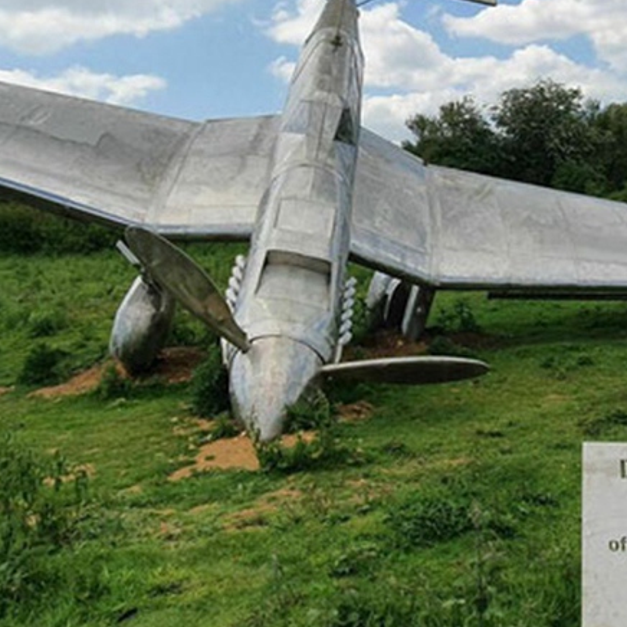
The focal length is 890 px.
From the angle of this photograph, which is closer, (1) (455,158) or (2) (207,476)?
(2) (207,476)

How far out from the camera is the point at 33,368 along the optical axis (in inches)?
577

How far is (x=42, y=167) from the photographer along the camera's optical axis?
46.3 ft

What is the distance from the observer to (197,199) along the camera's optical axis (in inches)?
579

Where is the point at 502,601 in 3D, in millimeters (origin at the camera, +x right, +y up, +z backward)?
(969, -1477, -4837)

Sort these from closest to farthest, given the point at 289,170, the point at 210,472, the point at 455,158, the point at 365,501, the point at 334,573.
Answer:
the point at 334,573 → the point at 365,501 → the point at 210,472 → the point at 289,170 → the point at 455,158

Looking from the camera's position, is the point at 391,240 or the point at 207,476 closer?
the point at 207,476

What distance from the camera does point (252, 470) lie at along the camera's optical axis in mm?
8626

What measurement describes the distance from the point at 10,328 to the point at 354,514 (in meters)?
15.3

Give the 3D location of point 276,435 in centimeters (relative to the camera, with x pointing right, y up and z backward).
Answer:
(-39, -124, -935)

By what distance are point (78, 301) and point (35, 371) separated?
1045cm

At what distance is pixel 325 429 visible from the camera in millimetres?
8961

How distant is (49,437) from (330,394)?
3.44 metres

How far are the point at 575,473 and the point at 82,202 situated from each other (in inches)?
350

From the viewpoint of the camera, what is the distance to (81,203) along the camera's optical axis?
44.7 feet

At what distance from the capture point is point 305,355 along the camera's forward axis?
10111 millimetres

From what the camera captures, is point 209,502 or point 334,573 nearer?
point 334,573

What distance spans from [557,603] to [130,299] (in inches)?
387

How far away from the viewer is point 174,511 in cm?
764

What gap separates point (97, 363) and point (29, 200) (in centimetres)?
348

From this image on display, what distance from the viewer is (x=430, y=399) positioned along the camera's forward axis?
1155cm

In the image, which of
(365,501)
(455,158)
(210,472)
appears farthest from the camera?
(455,158)

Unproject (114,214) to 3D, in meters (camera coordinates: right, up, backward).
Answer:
(-3.13, 1.54, -13.75)
